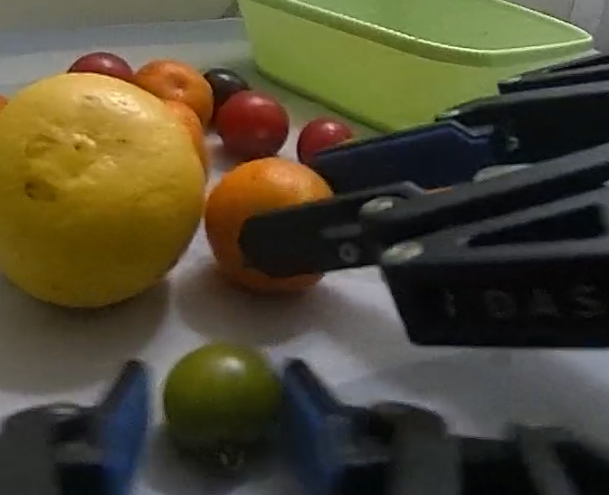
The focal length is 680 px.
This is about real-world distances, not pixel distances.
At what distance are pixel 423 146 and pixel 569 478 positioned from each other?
0.112 metres

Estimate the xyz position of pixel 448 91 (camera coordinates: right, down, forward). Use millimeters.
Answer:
(65, -68, 291)

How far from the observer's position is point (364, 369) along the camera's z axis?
0.184 metres

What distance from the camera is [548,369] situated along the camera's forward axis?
0.195 m

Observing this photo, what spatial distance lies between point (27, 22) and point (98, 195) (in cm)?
33.4

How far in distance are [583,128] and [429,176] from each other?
0.147 feet

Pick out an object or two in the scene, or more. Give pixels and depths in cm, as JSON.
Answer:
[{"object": "green tomato", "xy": [221, 395], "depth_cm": 13.9}]

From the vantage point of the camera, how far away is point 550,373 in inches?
7.67

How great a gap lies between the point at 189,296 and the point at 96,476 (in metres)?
0.104

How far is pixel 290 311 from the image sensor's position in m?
0.200

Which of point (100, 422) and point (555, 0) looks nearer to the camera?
point (100, 422)

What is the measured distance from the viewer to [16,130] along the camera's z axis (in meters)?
0.159

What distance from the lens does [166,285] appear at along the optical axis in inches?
7.91

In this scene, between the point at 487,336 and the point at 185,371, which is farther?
the point at 185,371

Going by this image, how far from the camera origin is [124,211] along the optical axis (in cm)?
16.2

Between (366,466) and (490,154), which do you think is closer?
(366,466)

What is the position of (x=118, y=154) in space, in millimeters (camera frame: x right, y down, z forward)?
(-46, -23, 162)

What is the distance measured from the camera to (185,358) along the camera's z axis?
145mm
